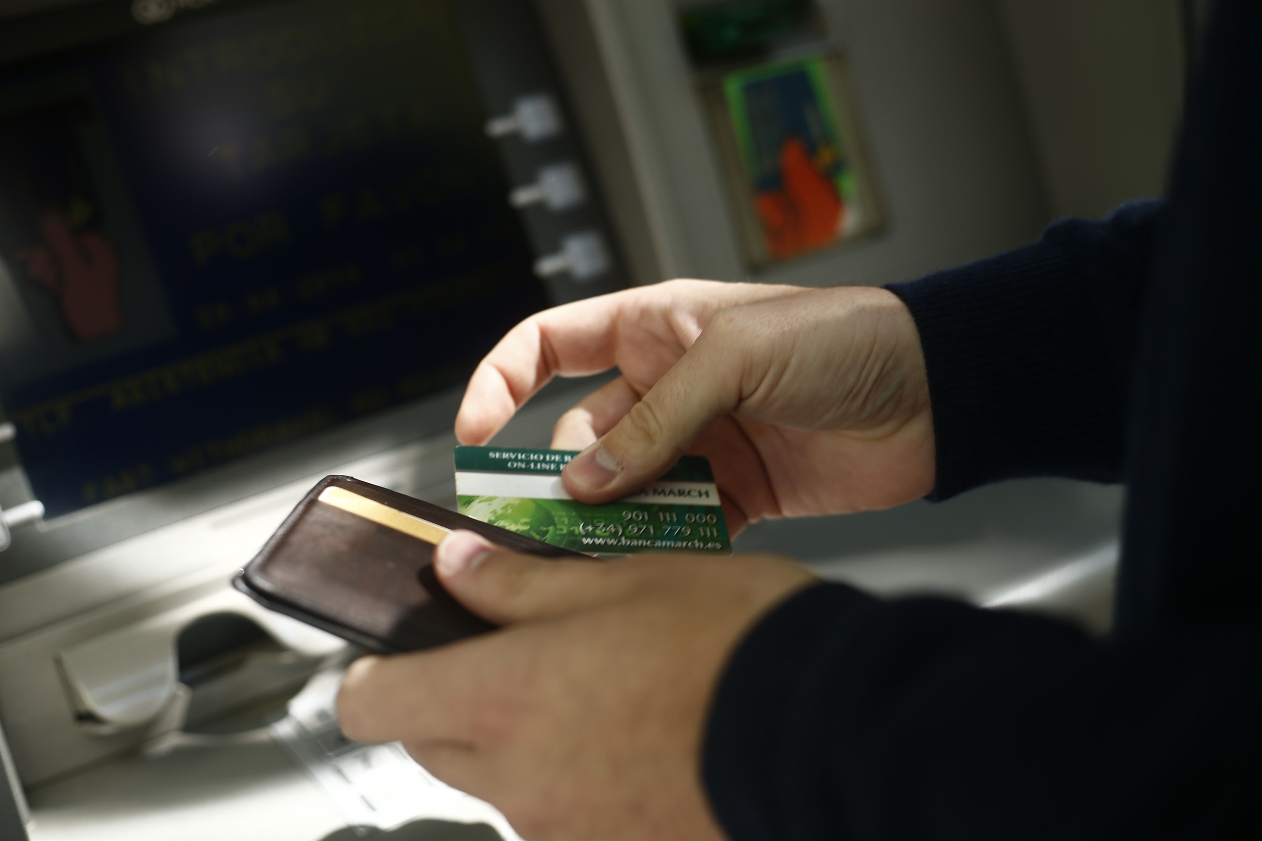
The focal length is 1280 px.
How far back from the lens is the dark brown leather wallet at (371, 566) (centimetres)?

33.5 cm

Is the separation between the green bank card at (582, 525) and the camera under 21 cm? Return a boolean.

False

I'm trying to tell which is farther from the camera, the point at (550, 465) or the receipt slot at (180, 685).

The receipt slot at (180, 685)

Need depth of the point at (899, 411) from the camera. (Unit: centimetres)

44.3 cm

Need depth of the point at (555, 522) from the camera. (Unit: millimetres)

399 mm

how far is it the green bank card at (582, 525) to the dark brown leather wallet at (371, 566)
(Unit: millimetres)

84 mm

